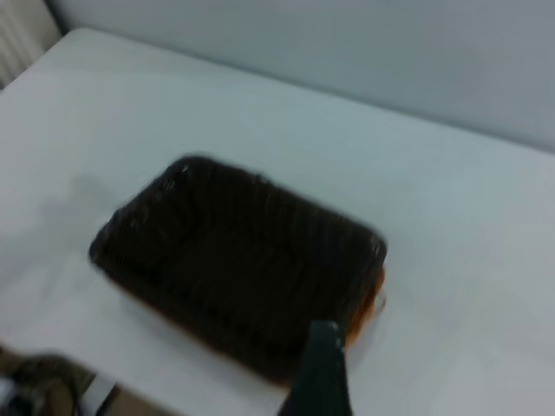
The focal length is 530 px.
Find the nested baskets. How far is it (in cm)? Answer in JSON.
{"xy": [235, 269], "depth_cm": 64.2}
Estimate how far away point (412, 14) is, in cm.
66.8
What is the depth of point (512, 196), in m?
0.69
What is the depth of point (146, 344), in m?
0.62
